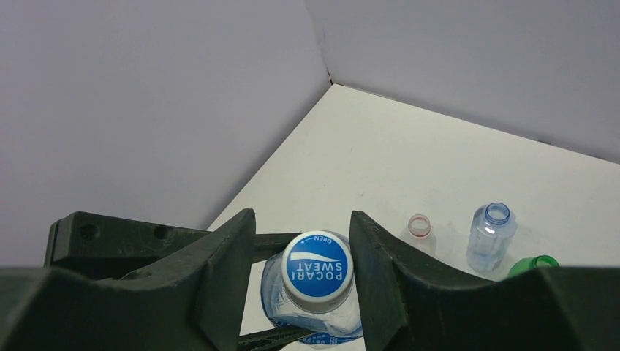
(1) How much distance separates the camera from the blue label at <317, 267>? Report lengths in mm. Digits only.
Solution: 126
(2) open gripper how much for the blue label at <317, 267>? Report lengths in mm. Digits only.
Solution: 24
